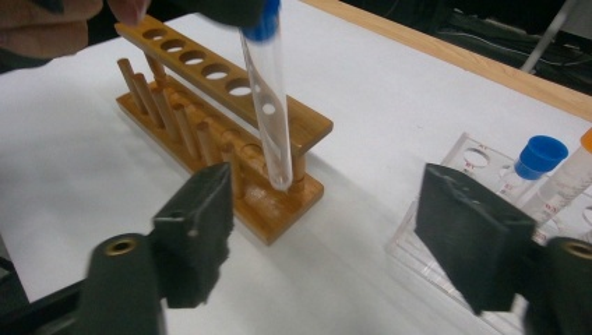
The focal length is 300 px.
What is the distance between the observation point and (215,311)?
0.668 ft

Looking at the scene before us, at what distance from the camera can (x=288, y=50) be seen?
1.409 ft

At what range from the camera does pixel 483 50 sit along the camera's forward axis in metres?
1.627

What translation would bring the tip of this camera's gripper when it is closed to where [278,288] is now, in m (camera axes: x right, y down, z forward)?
(-0.021, 0.079, 0.102)

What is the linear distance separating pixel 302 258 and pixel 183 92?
227mm

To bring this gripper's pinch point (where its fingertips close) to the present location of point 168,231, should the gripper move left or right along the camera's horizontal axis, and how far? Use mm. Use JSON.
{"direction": "left", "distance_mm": 38}

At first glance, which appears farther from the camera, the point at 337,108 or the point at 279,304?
the point at 337,108

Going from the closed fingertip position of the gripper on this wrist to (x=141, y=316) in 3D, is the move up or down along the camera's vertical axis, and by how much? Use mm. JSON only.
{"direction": "down", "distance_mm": 18}

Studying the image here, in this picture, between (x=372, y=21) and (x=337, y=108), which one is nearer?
(x=337, y=108)

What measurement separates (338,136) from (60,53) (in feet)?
0.774

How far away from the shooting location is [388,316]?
204 millimetres

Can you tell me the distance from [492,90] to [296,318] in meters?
0.360

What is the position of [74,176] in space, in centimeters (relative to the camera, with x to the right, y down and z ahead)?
(-20.3, 0.9, 27.7)

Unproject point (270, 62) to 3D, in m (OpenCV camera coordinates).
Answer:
(-0.009, -0.038, 0.109)

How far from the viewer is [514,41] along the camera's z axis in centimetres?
169.8

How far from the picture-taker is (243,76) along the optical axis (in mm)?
234

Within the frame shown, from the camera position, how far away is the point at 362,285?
0.217 metres

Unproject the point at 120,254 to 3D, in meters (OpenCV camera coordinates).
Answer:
(-0.037, 0.019, 0.064)

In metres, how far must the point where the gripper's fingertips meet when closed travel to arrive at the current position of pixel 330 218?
0.146

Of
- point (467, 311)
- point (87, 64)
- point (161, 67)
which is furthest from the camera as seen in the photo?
point (87, 64)

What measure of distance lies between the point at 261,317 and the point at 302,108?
0.474 feet

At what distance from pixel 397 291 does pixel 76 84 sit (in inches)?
16.54

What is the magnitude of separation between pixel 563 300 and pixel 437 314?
0.585 ft

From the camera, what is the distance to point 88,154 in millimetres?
295

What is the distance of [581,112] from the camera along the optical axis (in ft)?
1.249

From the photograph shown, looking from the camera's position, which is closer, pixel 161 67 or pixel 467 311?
pixel 467 311

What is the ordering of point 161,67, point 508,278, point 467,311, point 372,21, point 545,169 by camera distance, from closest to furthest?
point 508,278
point 545,169
point 467,311
point 161,67
point 372,21
